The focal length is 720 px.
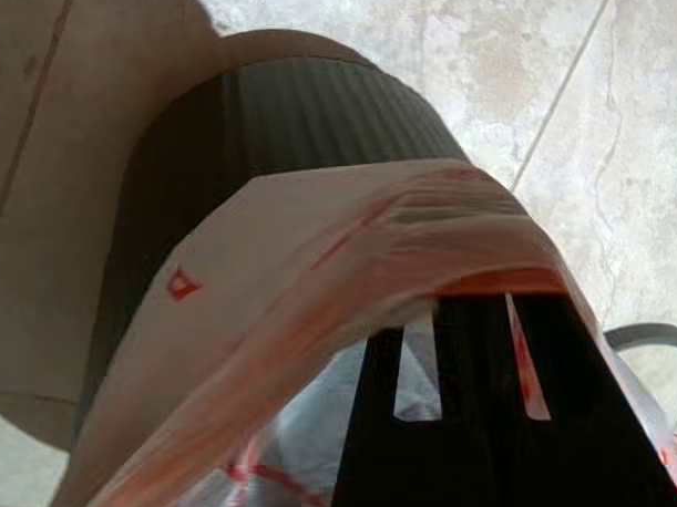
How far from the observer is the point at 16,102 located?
1.282 feet

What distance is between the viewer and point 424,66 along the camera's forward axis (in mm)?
452

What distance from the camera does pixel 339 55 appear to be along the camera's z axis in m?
0.432

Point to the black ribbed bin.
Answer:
(257, 149)

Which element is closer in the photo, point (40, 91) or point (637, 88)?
point (40, 91)

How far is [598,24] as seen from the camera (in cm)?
47.8

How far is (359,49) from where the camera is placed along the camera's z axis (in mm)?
434

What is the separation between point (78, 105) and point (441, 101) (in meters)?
0.221

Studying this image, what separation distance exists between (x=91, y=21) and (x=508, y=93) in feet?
0.858

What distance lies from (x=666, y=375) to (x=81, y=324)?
496mm

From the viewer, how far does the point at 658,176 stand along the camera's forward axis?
54.3 centimetres

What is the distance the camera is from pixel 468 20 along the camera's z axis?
448 mm

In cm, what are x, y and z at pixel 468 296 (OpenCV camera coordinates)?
(1.9, 0.6, 10.7)

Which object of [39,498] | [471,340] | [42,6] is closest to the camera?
[471,340]

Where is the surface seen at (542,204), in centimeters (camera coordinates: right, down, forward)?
(15.0, -3.6, 52.2)

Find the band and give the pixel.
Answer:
[503,282]

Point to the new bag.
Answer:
[301, 271]

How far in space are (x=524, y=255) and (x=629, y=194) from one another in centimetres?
47.6

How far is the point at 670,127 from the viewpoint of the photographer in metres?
0.530

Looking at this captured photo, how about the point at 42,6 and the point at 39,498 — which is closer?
the point at 42,6
